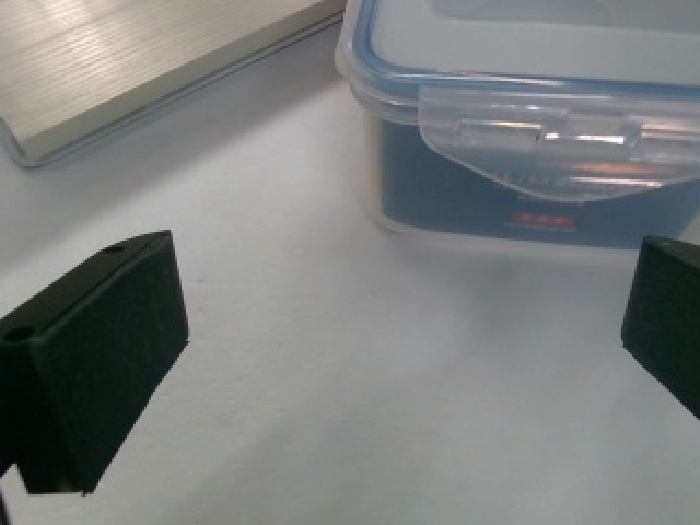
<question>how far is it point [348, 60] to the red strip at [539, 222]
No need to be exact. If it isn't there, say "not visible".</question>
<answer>3 inches</answer>
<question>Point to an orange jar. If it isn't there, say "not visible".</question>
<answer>not visible</answer>
